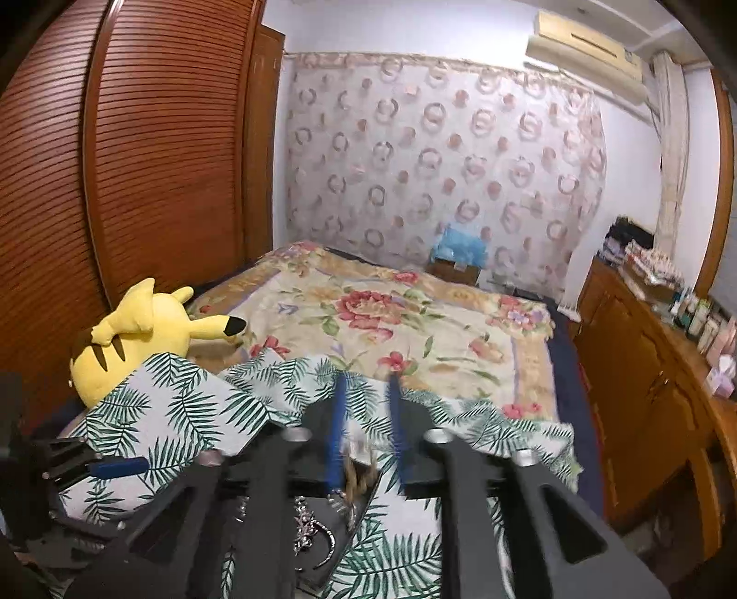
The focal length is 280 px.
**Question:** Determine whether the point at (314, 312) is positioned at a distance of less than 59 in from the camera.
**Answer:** Yes.

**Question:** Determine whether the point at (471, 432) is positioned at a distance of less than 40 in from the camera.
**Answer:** Yes.

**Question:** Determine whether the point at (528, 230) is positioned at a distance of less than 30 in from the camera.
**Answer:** No.

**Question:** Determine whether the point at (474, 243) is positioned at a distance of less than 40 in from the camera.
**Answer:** No.

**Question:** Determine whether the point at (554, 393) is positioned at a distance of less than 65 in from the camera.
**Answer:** Yes.

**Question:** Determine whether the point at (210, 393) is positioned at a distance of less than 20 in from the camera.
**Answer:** Yes.

